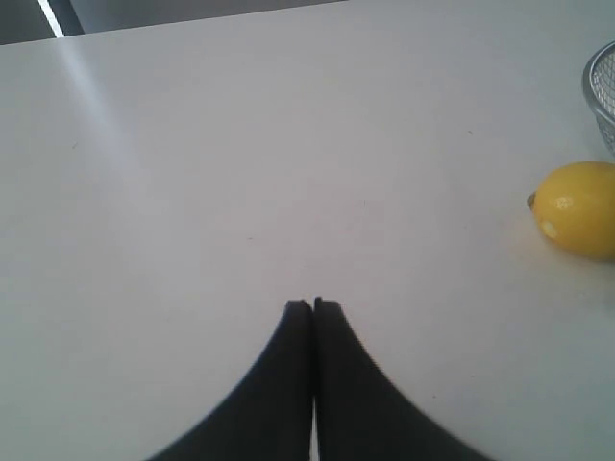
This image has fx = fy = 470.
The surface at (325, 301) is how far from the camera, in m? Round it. Approximately 0.28 metres.
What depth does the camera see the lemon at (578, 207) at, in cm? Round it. Approximately 26 centimetres.
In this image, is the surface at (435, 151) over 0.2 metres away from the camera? Yes.
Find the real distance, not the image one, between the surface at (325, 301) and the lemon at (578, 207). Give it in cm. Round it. Approximately 15 centimetres.
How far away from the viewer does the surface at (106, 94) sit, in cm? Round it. Approximately 53 centimetres.
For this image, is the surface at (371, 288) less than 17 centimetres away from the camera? No.
